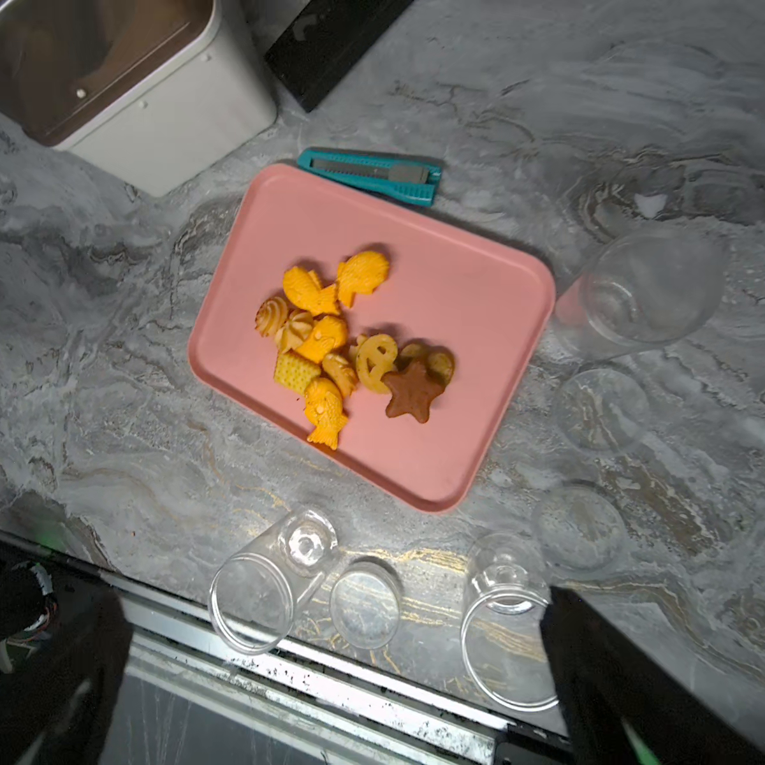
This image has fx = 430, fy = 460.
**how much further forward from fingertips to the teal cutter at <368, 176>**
37.1cm ahead.

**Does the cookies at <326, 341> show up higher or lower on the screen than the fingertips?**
The cookies at <326, 341> is higher in the picture.

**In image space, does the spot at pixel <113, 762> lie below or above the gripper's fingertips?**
In the image, the spot at pixel <113, 762> is below the gripper's fingertips.

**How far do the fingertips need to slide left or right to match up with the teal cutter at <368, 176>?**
Estimate: 2.3cm to the right.

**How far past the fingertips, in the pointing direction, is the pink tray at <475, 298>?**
About 29.9cm along the axis.

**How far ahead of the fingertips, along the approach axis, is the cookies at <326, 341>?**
Approx. 30.0cm.

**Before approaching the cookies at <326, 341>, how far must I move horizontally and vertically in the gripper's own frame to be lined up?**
The alignment correction needed for the cookies at <326, 341> in the end effector's frame is 1.6cm to the left and 6.1cm down.

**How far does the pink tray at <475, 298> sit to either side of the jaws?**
For the pink tray at <475, 298>: 11.5cm to the right.

